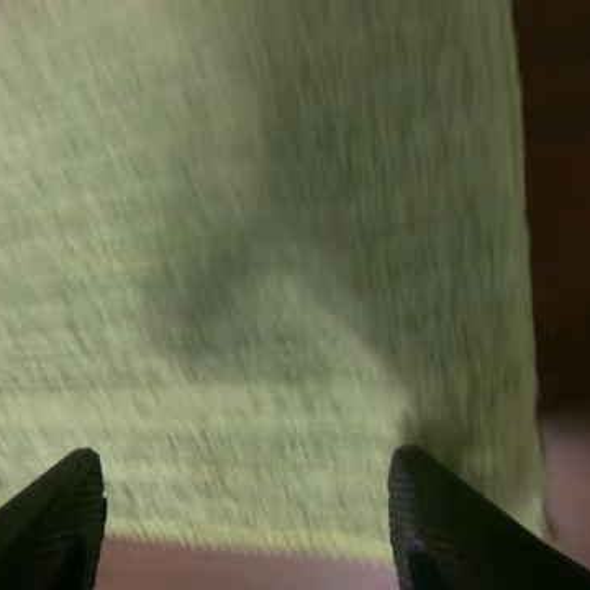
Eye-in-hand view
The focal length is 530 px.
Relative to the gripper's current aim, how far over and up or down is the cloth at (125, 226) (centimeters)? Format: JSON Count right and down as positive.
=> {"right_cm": -2.3, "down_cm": -3.9}
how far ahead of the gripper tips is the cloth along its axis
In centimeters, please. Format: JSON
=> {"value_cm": 3.1}
